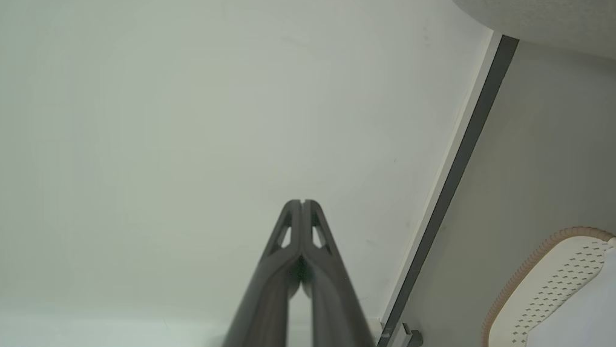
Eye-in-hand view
Say the depth of the surface at [451, 42]. Roughly is fine. 622 millimeters
Say which is nearer to the lens: the point at [549, 275] or the surface at [127, 72]. The point at [549, 275]
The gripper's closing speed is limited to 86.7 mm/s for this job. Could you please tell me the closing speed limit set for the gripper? 86.7 mm/s
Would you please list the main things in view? Gripper fingers, pale panel, dark strip, perforated cream item with a tan edge, white material.
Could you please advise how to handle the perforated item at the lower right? Grip its edge gently.
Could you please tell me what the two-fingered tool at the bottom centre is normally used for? It is normally used for grasping and holding objects.
